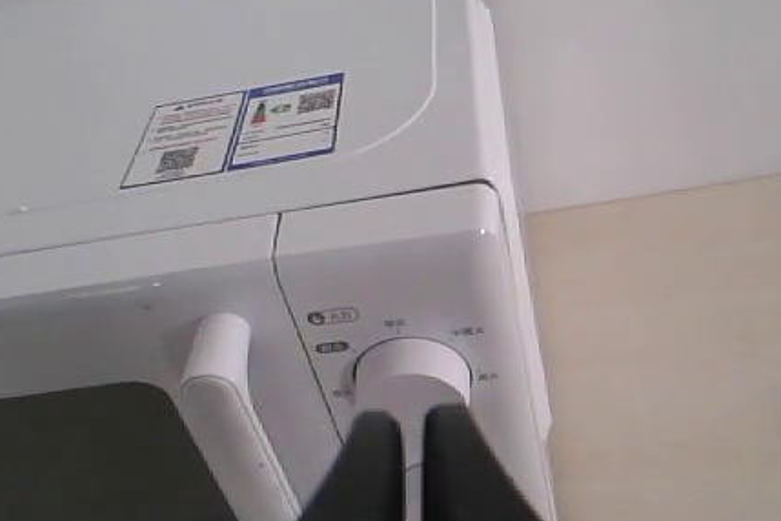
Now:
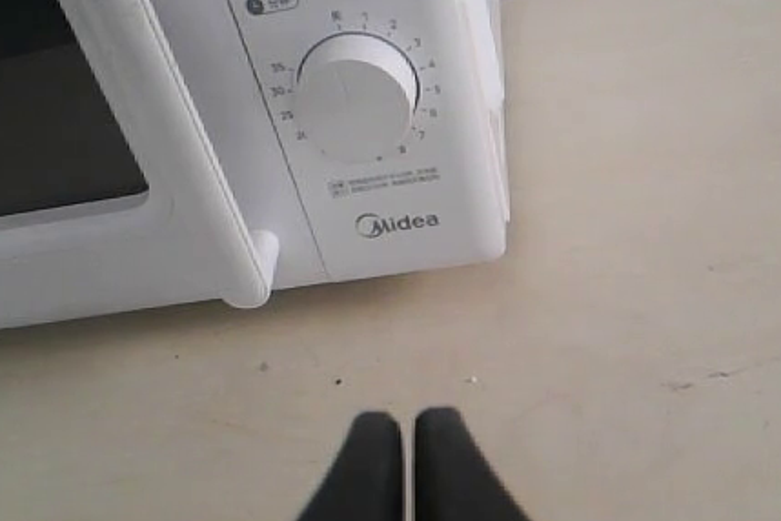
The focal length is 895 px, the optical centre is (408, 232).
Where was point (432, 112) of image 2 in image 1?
hidden
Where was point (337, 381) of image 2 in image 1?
out of view
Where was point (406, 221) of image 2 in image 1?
out of view
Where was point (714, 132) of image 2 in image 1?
[729, 423]
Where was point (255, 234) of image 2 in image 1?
out of view
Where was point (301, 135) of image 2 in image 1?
hidden
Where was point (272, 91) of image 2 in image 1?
hidden
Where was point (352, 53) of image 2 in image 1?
hidden
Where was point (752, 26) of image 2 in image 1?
[755, 286]
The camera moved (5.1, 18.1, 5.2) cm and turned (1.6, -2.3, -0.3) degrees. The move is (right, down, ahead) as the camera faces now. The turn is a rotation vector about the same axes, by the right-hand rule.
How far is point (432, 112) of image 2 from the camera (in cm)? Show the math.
Match in image 1: hidden, so can't triangulate
Depth by eye ≈ 35.0 cm
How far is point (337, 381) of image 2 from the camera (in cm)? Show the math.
Match in image 1: out of view, so can't triangulate
Depth by eye ≈ 38.5 cm
